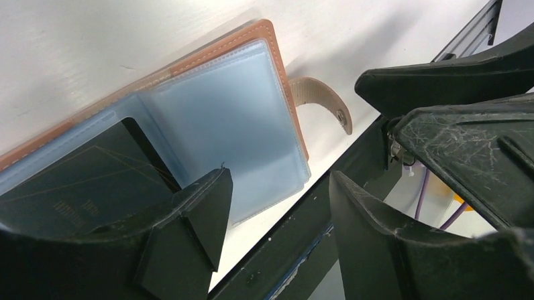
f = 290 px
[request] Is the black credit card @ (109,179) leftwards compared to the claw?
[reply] Yes.
